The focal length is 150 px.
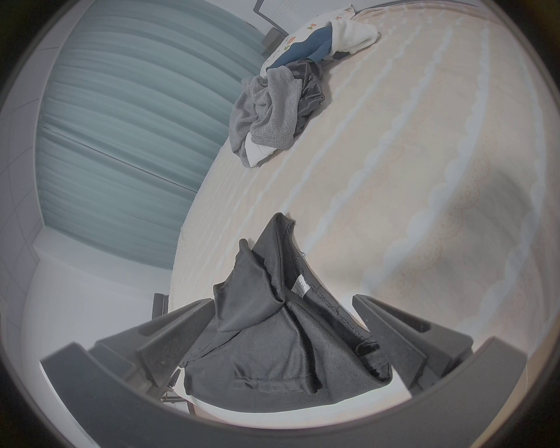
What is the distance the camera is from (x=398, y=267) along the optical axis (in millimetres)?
93

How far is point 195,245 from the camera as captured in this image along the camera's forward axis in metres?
0.613

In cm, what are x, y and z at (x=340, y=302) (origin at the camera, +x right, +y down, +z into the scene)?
(5.3, 6.8, 11.8)

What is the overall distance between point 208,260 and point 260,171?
29.0 centimetres

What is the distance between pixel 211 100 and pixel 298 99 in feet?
4.515

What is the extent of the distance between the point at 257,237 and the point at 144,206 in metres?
1.967

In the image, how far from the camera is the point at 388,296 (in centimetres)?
9.1

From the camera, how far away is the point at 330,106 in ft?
0.698

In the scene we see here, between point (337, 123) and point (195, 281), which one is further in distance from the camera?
point (195, 281)

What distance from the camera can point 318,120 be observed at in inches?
8.85

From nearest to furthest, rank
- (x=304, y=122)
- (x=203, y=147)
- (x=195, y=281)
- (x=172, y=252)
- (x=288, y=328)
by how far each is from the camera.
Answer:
(x=288, y=328) < (x=304, y=122) < (x=195, y=281) < (x=203, y=147) < (x=172, y=252)

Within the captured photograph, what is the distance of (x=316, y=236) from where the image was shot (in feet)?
0.533

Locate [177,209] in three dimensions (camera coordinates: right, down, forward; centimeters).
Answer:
(-123.6, -18.1, 161.1)

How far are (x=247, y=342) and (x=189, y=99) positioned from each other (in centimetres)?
167.8

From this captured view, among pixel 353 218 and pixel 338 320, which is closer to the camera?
pixel 338 320

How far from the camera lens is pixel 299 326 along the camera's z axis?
0.420 feet

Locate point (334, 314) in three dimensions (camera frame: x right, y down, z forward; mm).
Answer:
(48, 79, 116)

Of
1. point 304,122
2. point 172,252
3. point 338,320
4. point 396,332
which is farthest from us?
point 172,252

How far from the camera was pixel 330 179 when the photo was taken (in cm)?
17.1

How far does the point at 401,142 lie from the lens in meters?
0.113

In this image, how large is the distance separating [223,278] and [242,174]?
0.281 metres

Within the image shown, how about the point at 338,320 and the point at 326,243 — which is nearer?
the point at 338,320

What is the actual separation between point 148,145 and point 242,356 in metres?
1.795
